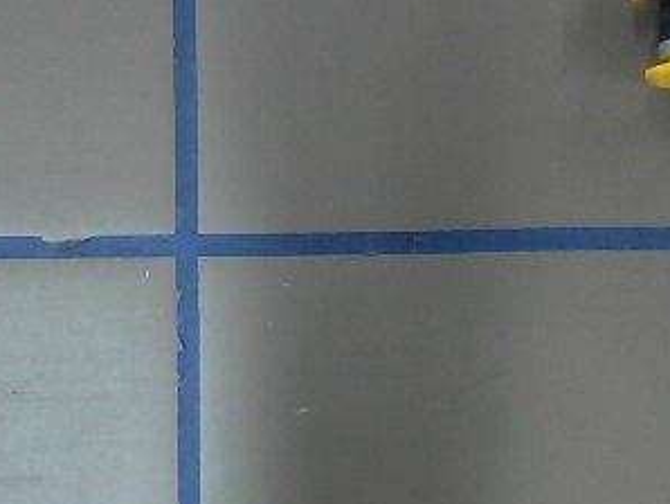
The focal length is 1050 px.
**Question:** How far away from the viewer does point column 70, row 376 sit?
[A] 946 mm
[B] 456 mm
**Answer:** [B] 456 mm

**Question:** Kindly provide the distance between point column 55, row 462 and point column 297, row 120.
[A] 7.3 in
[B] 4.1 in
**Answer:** [A] 7.3 in

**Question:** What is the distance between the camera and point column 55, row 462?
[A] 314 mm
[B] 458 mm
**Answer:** [B] 458 mm

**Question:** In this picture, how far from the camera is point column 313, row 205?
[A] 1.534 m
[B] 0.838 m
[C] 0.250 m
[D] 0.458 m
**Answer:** [D] 0.458 m

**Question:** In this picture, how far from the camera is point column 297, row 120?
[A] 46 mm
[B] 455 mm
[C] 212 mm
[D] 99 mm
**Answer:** [B] 455 mm

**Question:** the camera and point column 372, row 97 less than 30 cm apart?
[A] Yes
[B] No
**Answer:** [B] No

